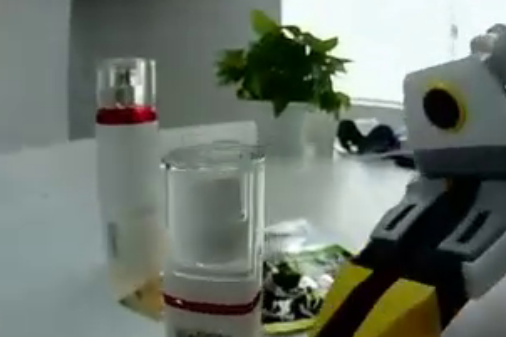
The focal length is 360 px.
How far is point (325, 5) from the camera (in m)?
2.074
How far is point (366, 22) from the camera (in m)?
1.952
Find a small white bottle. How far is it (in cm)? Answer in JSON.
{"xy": [213, 275], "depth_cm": 9.2}
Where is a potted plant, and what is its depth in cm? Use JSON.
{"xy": [289, 66], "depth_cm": 85.0}
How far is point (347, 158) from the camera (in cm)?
82.6
